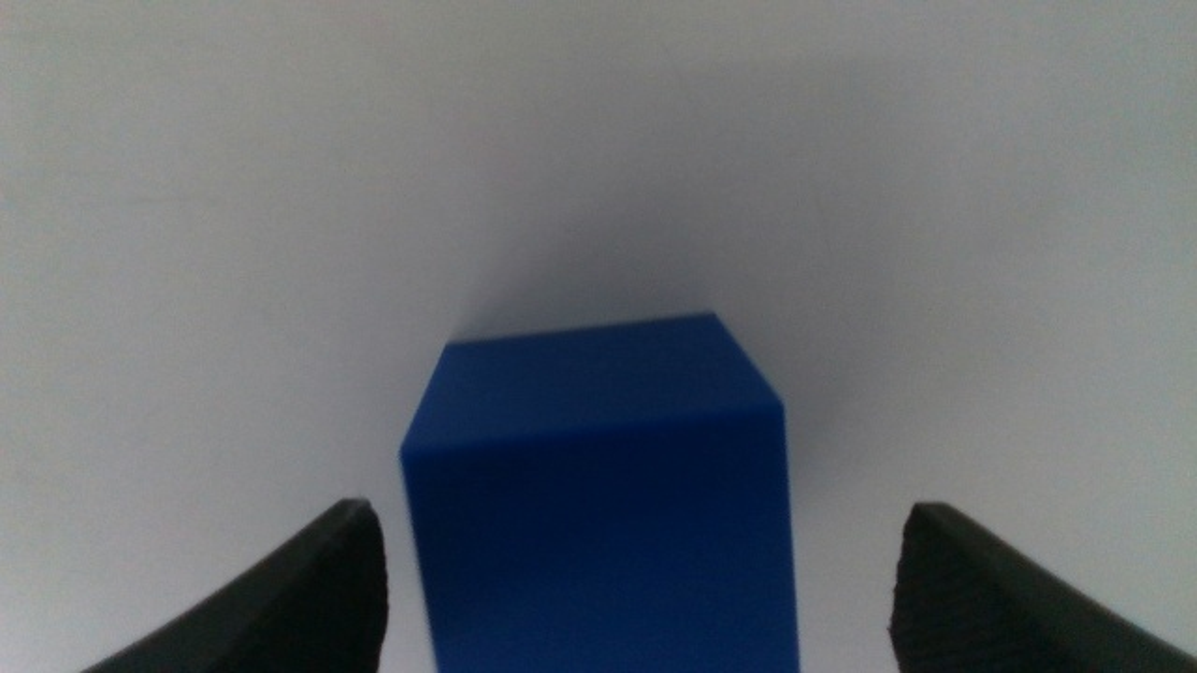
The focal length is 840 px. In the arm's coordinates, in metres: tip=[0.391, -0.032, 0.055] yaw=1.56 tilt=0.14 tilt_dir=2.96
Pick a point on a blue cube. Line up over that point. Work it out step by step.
Blue cube: pixel (599, 496)
Where the gripper would land: (644, 548)
Gap right in the picture ≈ -0.007 m
Gap up in the picture ≈ 0.008 m
Picture right, in the arm's axes = (cos(yaw), sin(yaw)) = (cos(1.56), sin(1.56)) = (0.011, 1.000)
Picture up, in the arm's axes = (-sin(yaw), cos(yaw)) = (-1.000, 0.011)
Move = gap right × picture right + gap up × picture up = -0.007 × (0.011, 1.000) + 0.008 × (-1.000, 0.011) = (-0.008, -0.007) m
New position = tip + move = (0.391, -0.032) + (-0.008, -0.007) = (0.383, -0.039) m
Length of the move = √((-0.008)² + (-0.007)²) = 0.011 m
Lined up before moving (within 0.02 m)? 0.011 < 0.02, so yes
